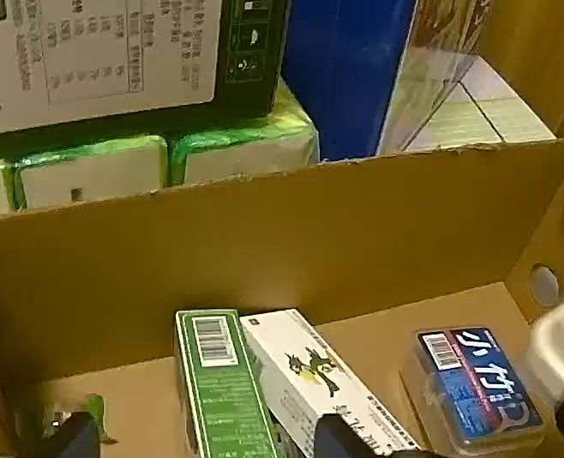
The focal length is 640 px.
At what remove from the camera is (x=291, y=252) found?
31.3cm

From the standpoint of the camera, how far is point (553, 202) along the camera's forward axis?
0.365 meters

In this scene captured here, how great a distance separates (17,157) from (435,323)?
0.263 m

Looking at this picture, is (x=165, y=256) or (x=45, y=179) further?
(x=45, y=179)

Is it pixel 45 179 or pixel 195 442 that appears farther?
pixel 45 179

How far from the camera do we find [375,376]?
35.9 cm

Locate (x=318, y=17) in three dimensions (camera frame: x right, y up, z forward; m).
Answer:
(0.024, 0.130, 0.382)

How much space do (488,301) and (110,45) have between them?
0.935 feet

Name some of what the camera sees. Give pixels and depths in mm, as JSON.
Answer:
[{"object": "open brown cardboard box", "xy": [227, 233], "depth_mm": 286}, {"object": "large green printed carton", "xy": [73, 19], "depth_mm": 262}]

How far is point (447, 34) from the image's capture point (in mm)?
455

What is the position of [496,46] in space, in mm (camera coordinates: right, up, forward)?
(254, 214, 701)

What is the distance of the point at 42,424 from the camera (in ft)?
0.991

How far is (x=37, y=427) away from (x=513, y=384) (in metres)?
0.251

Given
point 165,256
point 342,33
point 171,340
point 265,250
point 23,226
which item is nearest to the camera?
point 23,226

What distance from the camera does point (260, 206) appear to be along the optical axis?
0.281 metres

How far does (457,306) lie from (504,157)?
12.2 centimetres

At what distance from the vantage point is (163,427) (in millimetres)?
317

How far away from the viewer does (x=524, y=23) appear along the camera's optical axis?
694 millimetres
